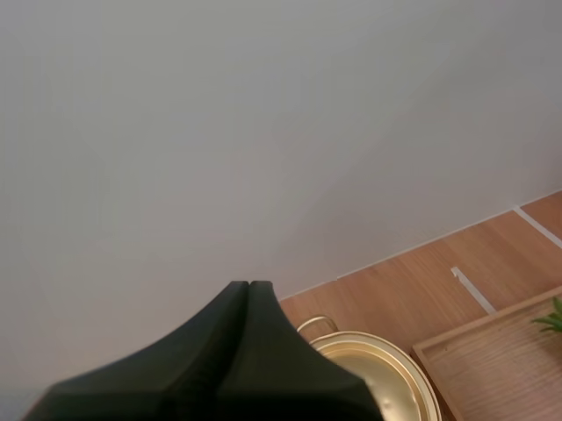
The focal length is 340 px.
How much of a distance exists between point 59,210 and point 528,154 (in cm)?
60.0

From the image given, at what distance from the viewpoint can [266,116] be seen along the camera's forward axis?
32.0cm

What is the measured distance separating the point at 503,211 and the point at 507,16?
35.3 cm

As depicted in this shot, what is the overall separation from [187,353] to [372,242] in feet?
1.558

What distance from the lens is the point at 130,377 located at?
55mm

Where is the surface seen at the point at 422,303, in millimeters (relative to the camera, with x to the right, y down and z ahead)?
(197, 136, 495)

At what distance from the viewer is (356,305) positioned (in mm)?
512

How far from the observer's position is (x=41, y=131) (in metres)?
0.267

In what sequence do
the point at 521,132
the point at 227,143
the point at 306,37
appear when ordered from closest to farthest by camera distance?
the point at 306,37
the point at 227,143
the point at 521,132

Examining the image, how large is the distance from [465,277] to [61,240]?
0.527 metres

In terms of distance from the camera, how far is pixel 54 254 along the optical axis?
13.72 inches

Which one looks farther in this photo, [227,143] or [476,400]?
[476,400]

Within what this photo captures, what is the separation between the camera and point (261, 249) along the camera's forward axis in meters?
0.446

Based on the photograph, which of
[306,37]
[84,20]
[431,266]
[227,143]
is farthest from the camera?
[431,266]

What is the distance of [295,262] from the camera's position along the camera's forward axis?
0.490 metres

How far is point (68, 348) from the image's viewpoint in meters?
0.455

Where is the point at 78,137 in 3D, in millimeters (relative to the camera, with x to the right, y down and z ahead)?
(-172, -60, 279)

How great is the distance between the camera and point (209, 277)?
1.478 feet

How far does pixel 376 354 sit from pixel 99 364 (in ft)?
1.319

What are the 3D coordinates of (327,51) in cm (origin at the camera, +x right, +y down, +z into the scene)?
(3.5, -13.8, 29.6)

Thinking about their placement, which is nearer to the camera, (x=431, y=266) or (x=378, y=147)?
(x=378, y=147)

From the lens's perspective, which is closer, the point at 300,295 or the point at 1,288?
the point at 1,288

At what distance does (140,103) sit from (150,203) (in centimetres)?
10.5
